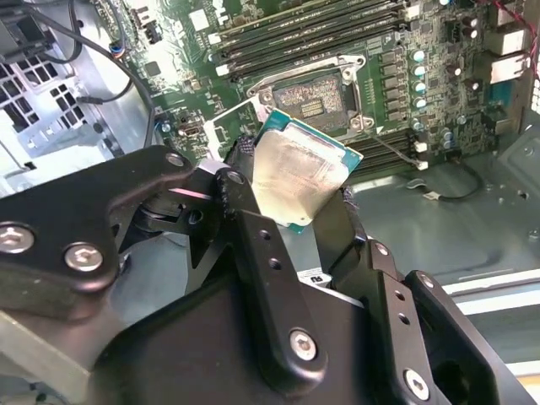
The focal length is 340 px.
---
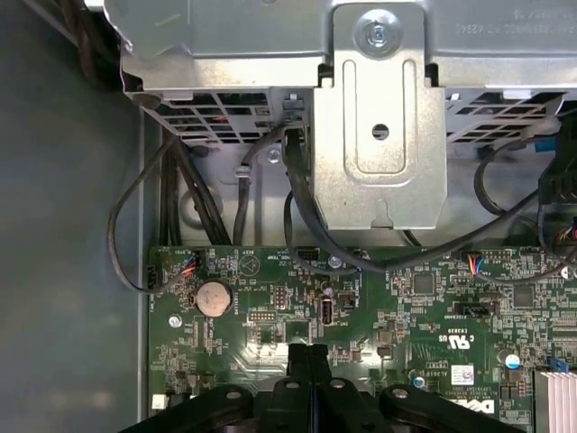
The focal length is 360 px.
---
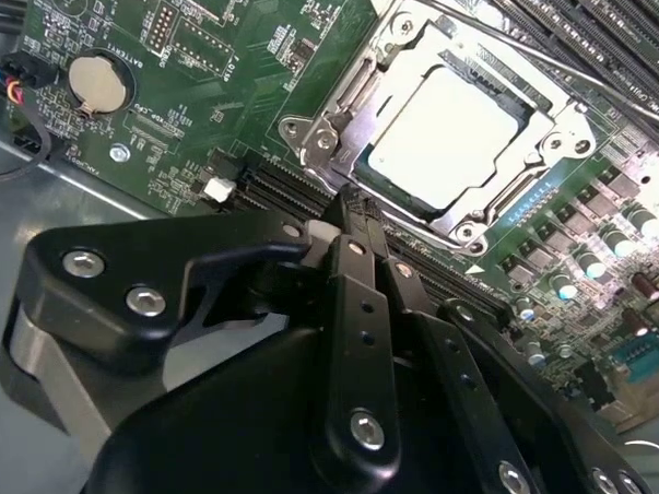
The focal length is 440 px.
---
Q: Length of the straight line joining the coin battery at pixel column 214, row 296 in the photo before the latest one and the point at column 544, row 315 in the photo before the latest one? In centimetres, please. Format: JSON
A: {"result_cm": 19.3}
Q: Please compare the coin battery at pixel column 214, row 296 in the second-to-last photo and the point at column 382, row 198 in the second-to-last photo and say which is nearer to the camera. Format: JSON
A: {"result": "point at column 382, row 198 in the second-to-last photo"}
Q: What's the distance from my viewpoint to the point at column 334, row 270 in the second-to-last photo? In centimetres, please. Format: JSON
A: {"result_cm": 21.0}
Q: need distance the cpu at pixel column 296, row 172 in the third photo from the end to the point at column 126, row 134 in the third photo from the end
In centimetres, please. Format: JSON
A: {"result_cm": 24.8}
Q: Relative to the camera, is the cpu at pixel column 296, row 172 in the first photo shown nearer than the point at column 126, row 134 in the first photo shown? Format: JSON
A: {"result": true}
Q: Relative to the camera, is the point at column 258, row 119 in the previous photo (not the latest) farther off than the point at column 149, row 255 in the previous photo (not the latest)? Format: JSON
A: {"result": false}
